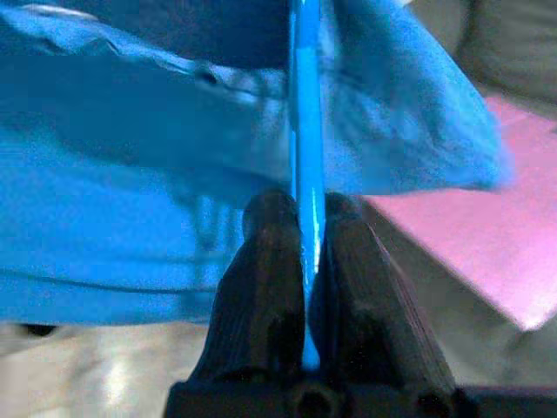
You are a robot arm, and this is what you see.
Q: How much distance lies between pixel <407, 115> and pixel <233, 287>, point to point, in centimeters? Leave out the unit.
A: 8.3
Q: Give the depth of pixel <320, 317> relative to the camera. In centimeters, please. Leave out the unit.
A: 7.1
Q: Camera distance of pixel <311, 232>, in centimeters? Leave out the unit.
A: 7.8
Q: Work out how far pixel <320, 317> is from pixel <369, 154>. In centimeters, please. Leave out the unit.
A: 7.1
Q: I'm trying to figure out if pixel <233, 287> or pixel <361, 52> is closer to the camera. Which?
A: pixel <233, 287>
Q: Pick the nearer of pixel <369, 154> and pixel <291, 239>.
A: pixel <291, 239>
